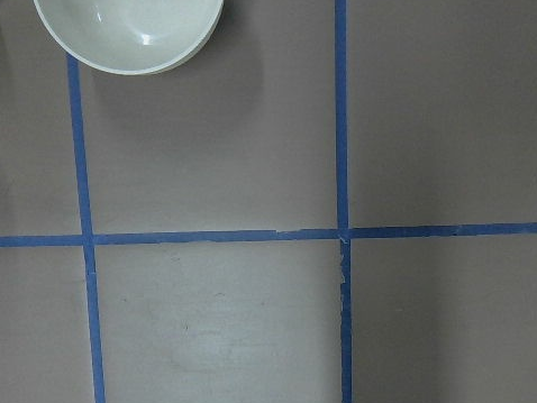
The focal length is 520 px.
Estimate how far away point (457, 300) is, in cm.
48.7
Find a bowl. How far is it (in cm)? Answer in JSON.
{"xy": [119, 35], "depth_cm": 46.0}
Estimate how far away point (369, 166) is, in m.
0.472
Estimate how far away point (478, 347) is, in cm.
49.3
